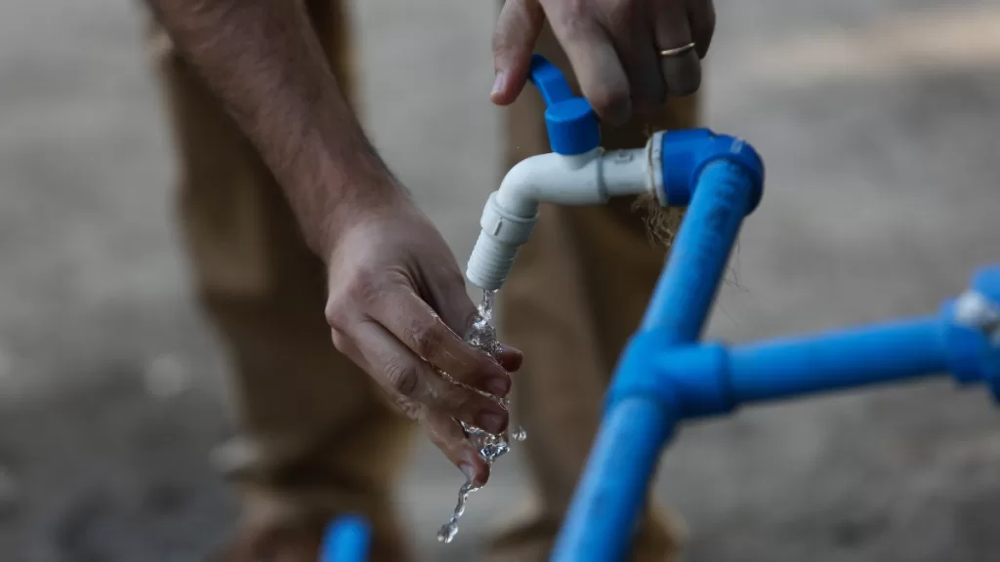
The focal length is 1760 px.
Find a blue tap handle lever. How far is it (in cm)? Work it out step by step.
Position in the image: (564, 111)
Endpoints: (535, 55), (586, 152)
Size in pixels = sqrt((586 - 535)**2 + (152 - 55)**2) = 110 px
Actual size ~ 5.3 cm
Depth = focal length * actual size / size in pixels = 1760 * 5.3 / 110 = 84.8 cm
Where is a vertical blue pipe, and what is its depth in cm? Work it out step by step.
Position in the image: (648, 415)
Endpoints: (585, 559), (735, 166)
Size in pixels = sqrt((735 - 585)**2 + (559 - 166)**2) = 421 px
Actual size ~ 16.4 cm
Depth = focal length * actual size / size in pixels = 1760 * 16.4 / 421 = 68.6 cm
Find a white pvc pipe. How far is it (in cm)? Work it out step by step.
Position in the image: (554, 189)
Endpoints: (466, 271), (658, 139)
Size in pixels = sqrt((658 - 466)**2 + (271 - 139)**2) = 233 px
Actual size ~ 11.4 cm
Depth = focal length * actual size / size in pixels = 1760 * 11.4 / 233 = 86.1 cm
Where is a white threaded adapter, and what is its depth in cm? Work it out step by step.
Position in the image: (497, 245)
Endpoints: (481, 288), (510, 213)
Size in pixels = sqrt((510 - 481)**2 + (288 - 213)**2) = 80 px
Actual size ~ 4.0 cm
Depth = focal length * actual size / size in pixels = 1760 * 4.0 / 80 = 88.0 cm
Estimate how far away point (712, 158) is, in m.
0.831
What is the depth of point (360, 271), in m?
0.904
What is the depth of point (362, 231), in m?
0.937
